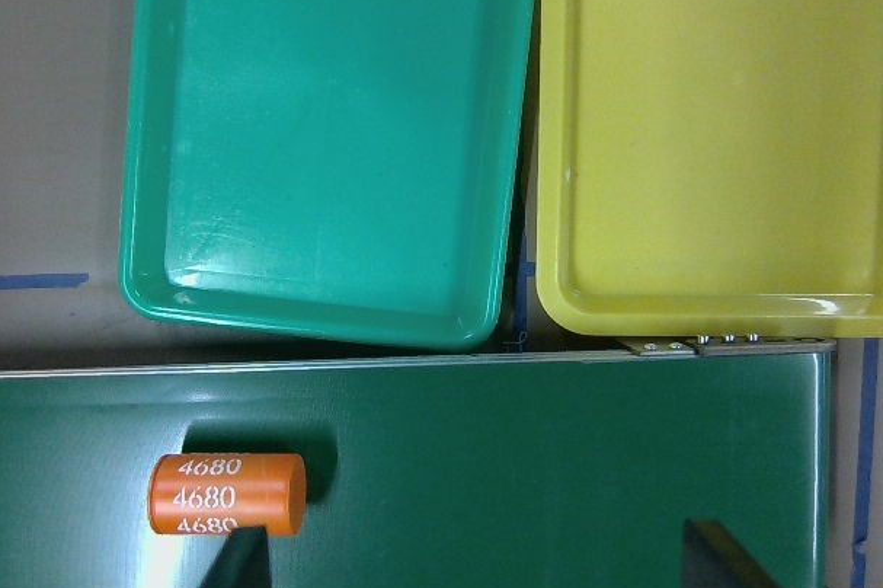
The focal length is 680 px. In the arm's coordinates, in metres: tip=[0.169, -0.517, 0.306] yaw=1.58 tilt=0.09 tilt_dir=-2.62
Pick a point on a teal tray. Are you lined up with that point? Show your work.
Teal tray: pixel (325, 93)
Spot straight below the gripper: (460, 377)
Error right in the image ≈ -0.084 m
Error up in the image ≈ 0.184 m
Image right, in the arm's axes = (cos(yaw), sin(yaw)) = (cos(1.58), sin(1.58)) = (-0.009, 1.000)
Image up, in the arm's axes = (-sin(yaw), cos(yaw)) = (-1.000, -0.009)
Move = error right × image right + error up × image up = -0.084 × (-0.009, 1.000) + 0.184 × (-1.000, -0.009) = (-0.183, -0.086) m
Target = tip + move = (0.169, -0.517) + (-0.183, -0.086) = (-0.014, -0.603) m
Distance to move = √((-0.183)² + (-0.086)²) = 0.202 m
Lined up (within 0.02 m)? 0.202 ≥ 0.02, so no
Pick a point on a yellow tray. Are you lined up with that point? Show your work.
Yellow tray: pixel (710, 185)
Spot straight below the gripper: (460, 377)
Error right in the image ≈ 0.170 m
Error up in the image ≈ 0.115 m
Image right, in the arm's axes = (cos(yaw), sin(yaw)) = (cos(1.58), sin(1.58)) = (-0.009, 1.000)
Image up, in the arm's axes = (-sin(yaw), cos(yaw)) = (-1.000, -0.009)
Move = error right × image right + error up × image up = 0.170 × (-0.009, 1.000) + 0.115 × (-1.000, -0.009) = (-0.117, 0.169) m
Target = tip + move = (0.169, -0.517) + (-0.117, 0.169) = (0.052, -0.348) m
Distance to move = √((-0.117)² + 0.169²) = 0.206 m
Lined up (within 0.02 m)? 0.206 ≥ 0.02, so no
